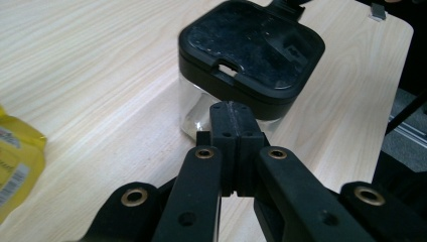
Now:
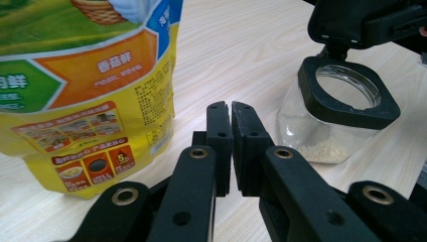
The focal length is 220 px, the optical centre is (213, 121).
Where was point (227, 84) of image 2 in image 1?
[134, 75]
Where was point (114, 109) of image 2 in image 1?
out of view
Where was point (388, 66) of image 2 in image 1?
[337, 23]
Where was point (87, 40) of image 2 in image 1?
out of view
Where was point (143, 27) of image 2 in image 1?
out of view
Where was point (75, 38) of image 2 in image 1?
out of view
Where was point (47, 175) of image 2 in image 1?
out of view
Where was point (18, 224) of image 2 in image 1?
out of view
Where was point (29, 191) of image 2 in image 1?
out of view
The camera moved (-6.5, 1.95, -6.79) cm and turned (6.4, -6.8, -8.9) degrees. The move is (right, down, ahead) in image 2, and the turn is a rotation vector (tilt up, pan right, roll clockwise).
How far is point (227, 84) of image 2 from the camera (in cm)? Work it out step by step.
Same point in image 1: (134, 75)
Lens distortion: small
With the camera's turn undone = (134, 75) rotated by (-6.4, 6.8, 8.9) degrees = (169, 92)
Disparity in x = 169 - 227 = -58 px
Pixels from centre = 169 - 213 = -44 px
Depth = (focal length × move right - pixels from centre × move ahead) / disparity = (220 × (-6.5) - (-44) × (-6.79)) / (-58) = (-1430 - 298.76) / (-58) = -1728.76 / (-58) = 29.8 cm
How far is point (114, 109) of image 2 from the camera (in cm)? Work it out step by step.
Same point in image 1: out of view, so can't triangulate
Estimated depth ≈ 13.6 cm
